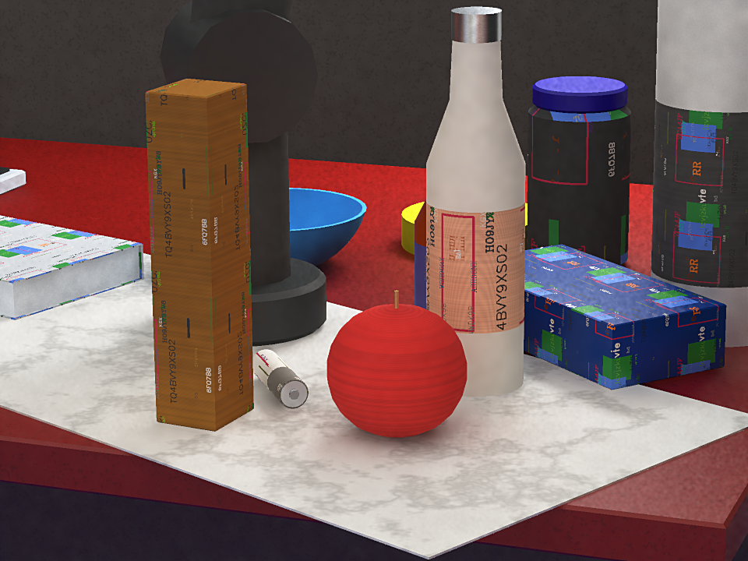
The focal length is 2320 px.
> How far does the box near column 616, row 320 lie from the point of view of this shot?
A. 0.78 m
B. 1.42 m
B. 1.42 m
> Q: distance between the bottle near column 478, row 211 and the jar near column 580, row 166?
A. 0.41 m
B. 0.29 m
B. 0.29 m
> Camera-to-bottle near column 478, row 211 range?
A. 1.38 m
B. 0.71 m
A. 1.38 m
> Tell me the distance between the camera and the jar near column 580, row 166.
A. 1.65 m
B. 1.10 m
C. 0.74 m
A. 1.65 m
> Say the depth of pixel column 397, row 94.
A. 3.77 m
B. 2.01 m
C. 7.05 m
B. 2.01 m
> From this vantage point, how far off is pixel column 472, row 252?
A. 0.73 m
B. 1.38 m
B. 1.38 m
